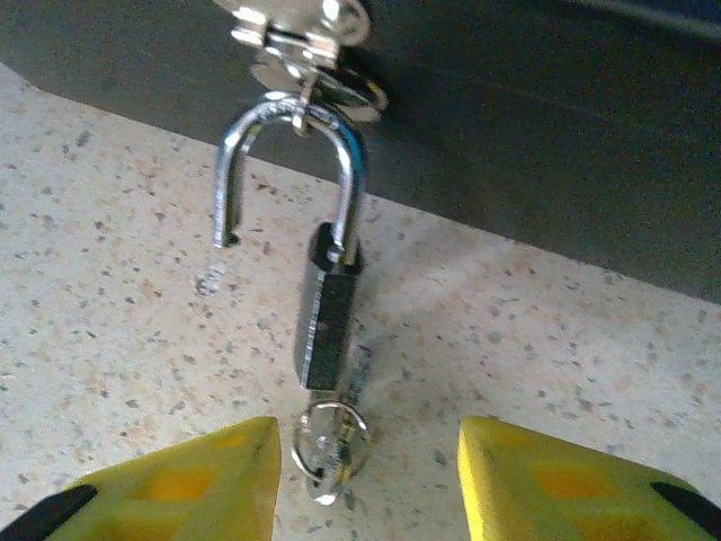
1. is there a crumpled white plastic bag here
no
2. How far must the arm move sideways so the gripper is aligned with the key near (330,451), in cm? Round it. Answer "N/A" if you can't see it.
1 left
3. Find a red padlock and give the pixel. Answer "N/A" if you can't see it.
N/A
